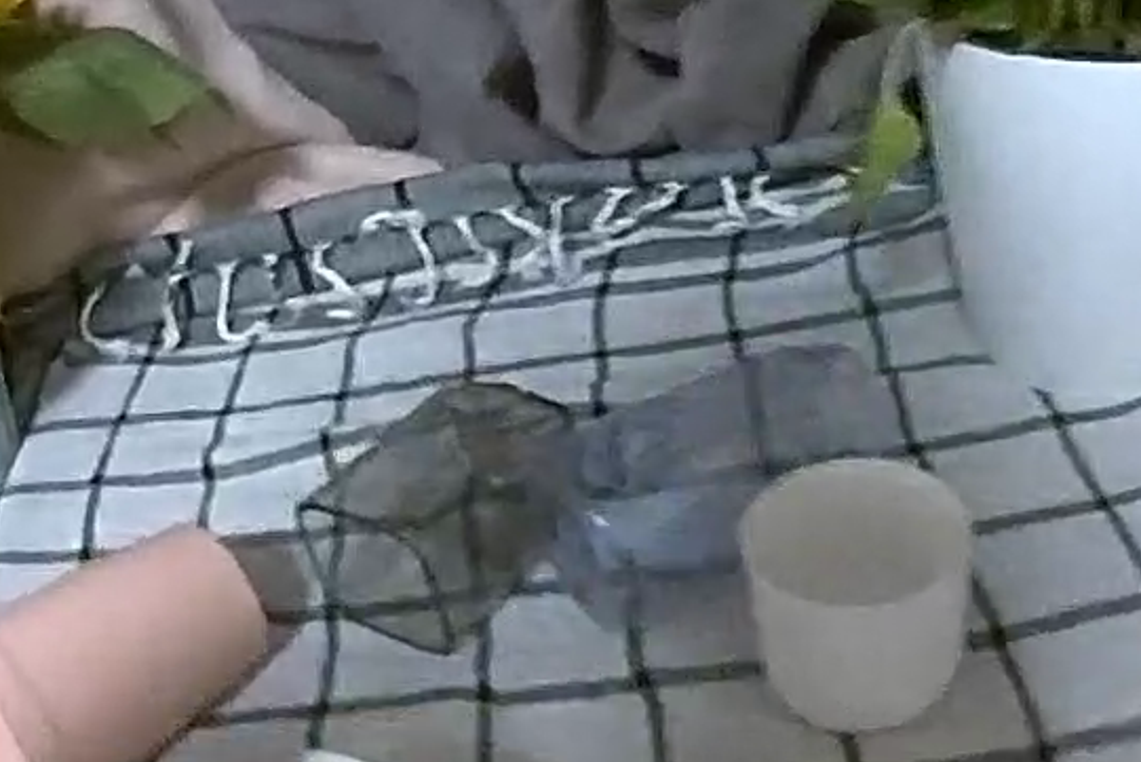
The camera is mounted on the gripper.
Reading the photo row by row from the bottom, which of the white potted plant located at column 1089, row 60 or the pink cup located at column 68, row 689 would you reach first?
the pink cup
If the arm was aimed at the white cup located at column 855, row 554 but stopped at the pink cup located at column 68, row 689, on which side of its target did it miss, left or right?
left
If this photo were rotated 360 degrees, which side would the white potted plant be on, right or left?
right
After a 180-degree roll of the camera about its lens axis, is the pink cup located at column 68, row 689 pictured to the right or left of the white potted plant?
right
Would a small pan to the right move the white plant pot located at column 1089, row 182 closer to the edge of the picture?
no
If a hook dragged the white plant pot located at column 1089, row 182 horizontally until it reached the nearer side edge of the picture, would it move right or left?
right
